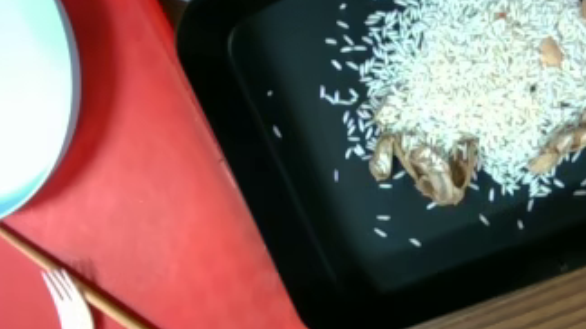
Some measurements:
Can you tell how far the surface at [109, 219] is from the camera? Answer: 36.5 cm
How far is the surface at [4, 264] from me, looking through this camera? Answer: 39.5 cm
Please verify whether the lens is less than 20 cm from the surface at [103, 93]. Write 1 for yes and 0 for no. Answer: 0
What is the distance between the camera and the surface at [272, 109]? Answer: 32.2 cm
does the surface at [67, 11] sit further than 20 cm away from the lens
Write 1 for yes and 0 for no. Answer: 1
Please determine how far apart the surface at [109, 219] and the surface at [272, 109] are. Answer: 12.5 cm
